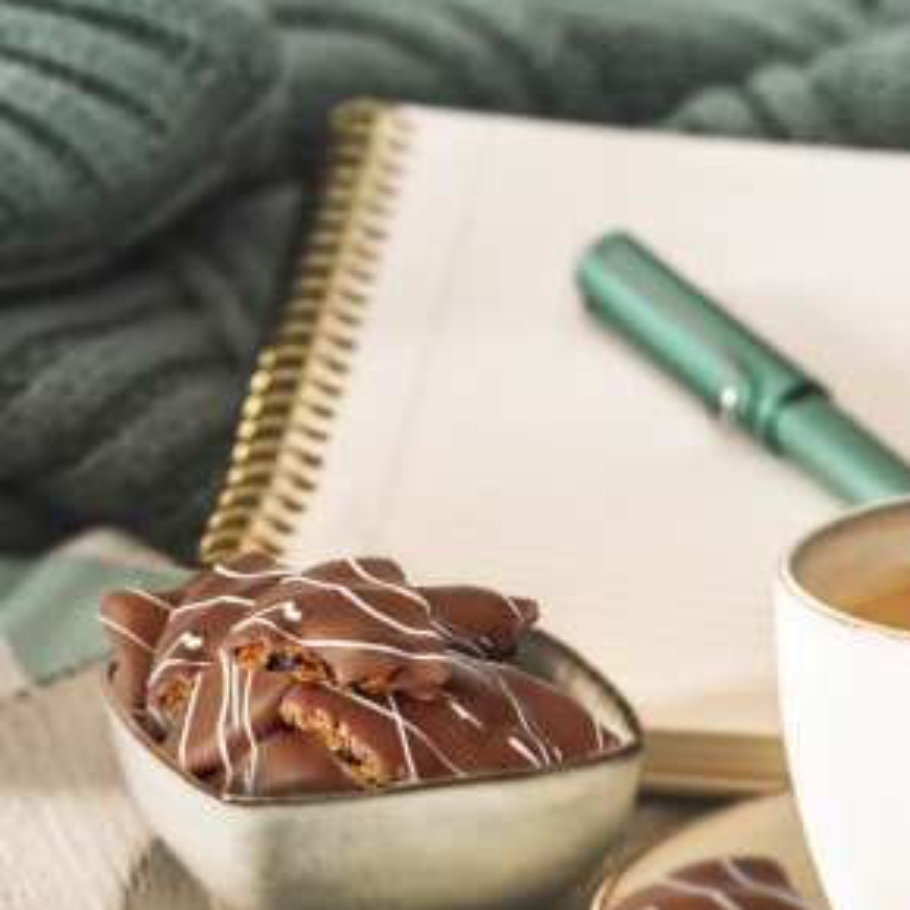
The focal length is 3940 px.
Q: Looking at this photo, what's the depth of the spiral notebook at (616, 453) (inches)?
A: 31 inches
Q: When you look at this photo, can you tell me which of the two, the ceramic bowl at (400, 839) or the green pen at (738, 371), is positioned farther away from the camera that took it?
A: The green pen
